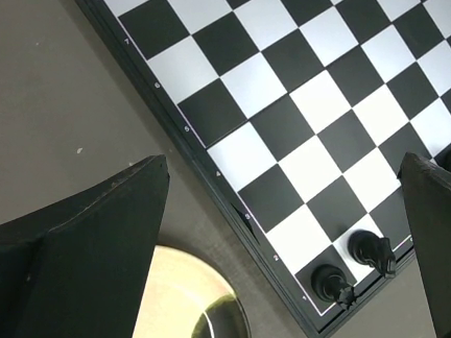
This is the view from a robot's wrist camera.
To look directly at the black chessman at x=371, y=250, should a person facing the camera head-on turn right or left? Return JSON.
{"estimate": "left"}
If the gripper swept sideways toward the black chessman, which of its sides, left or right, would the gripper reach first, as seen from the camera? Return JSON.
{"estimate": "left"}
